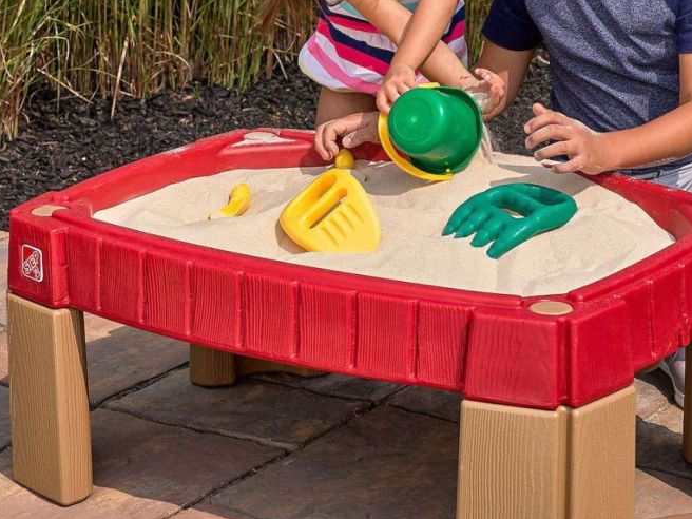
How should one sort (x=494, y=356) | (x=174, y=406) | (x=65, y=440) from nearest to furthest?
(x=494, y=356), (x=65, y=440), (x=174, y=406)

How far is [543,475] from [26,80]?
4126mm

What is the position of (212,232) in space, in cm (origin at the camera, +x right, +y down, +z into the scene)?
(-21, -4, 373)

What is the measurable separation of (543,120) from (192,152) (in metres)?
0.89

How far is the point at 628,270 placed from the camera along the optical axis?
315 centimetres

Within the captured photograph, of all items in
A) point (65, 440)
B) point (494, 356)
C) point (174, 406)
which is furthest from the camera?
point (174, 406)

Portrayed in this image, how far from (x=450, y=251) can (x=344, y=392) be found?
92 centimetres

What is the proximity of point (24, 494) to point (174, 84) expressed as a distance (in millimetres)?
3616

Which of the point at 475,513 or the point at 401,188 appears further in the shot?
the point at 401,188

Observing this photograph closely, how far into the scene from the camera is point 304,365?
3250mm

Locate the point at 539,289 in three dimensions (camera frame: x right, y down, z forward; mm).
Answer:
(280, 43, 3337)

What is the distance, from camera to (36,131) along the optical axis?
22.7 feet

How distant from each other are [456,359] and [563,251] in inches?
20.8

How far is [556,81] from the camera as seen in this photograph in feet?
15.1

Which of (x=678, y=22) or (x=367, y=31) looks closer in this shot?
(x=678, y=22)

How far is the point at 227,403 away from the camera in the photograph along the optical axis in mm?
4385

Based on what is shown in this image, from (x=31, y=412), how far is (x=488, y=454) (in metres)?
0.97

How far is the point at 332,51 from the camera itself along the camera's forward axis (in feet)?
16.4

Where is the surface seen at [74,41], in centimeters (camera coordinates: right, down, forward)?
(-81, -65, 691)

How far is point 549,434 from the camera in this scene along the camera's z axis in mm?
2968

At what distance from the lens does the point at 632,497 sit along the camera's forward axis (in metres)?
3.15

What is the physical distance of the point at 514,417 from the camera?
2.98 m
